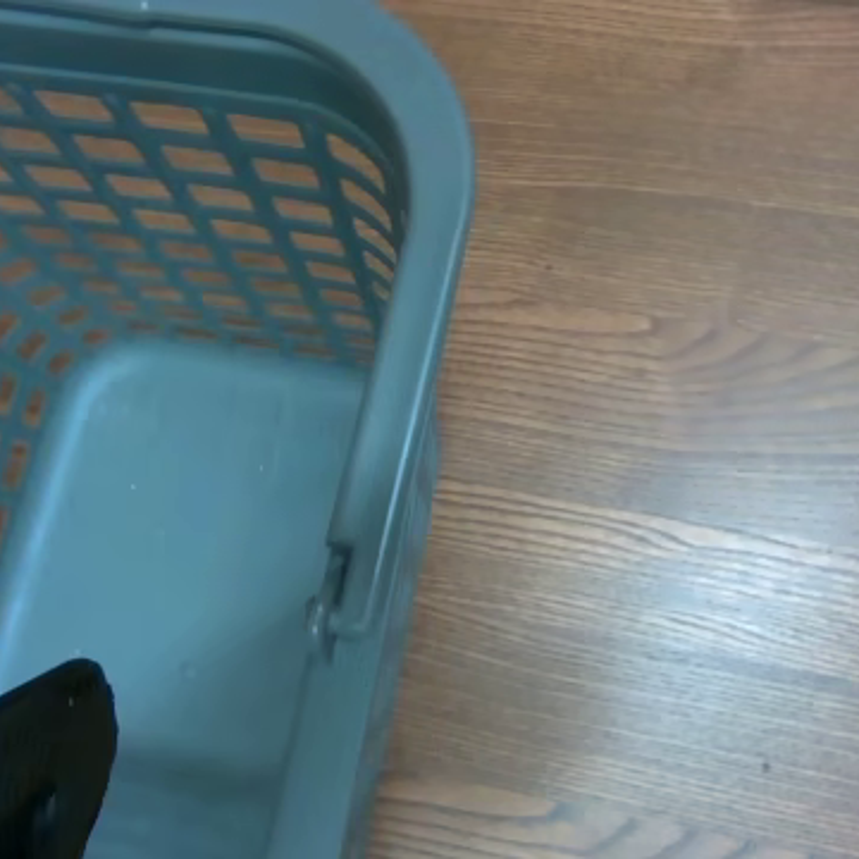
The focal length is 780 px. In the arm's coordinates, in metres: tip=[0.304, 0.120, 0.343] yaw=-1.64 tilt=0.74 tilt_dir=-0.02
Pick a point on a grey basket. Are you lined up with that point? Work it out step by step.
Grey basket: pixel (108, 206)
Going straight down, the gripper lands at: (537, 666)
Gap right in the image ≈ -0.174 m
Gap up in the image ≈ 0.182 m
Image right, in the arm's axes = (cos(yaw), sin(yaw)) = (cos(-1.64), sin(-1.64)) = (-0.069, -0.998)
Image up, in the arm's axes = (-sin(yaw), cos(yaw)) = (0.998, -0.069)
Move = gap right * image right + gap up * image up = -0.174 * (-0.069, -0.998) + 0.182 * (0.998, -0.069) = (0.194, 0.161) m
New position = tip + move = (0.304, 0.120) + (0.194, 0.161) = (0.498, 0.281) m
Distance to move = sqrt(0.194^2 + 0.161^2) = 0.252 m
Lined up (within 0.02 m)? 0.252 >= 0.02, so no
